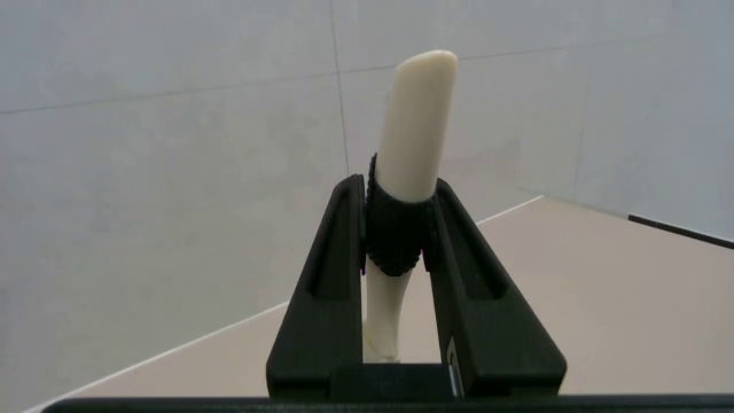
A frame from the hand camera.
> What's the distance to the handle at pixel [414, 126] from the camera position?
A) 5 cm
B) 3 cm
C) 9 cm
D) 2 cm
C
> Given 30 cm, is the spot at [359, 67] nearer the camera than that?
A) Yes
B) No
B
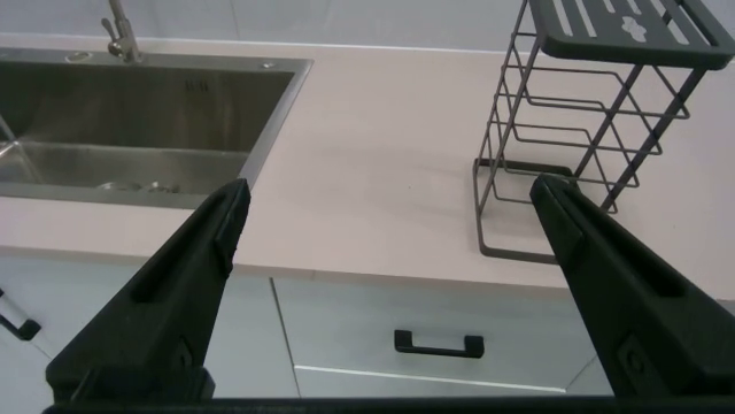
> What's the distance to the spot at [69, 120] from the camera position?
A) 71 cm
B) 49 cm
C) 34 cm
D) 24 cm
A
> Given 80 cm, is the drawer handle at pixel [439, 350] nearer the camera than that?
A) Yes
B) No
A
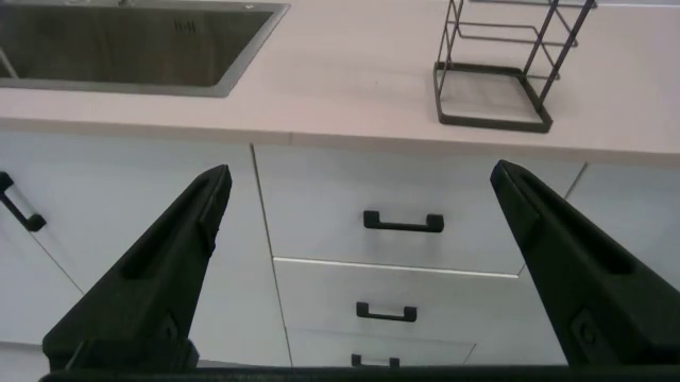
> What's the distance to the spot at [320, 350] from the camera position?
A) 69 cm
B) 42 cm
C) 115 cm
A
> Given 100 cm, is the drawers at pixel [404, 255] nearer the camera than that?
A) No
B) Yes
B
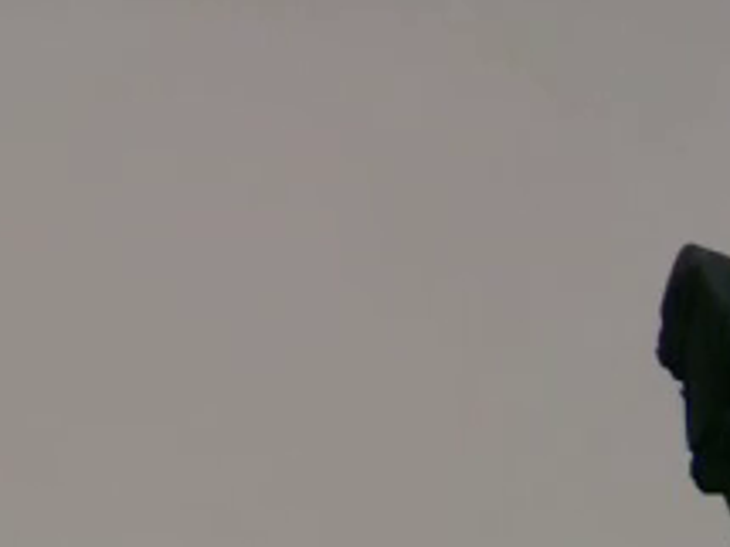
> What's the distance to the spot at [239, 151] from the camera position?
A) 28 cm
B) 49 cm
B
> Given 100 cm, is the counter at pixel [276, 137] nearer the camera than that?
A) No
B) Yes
B
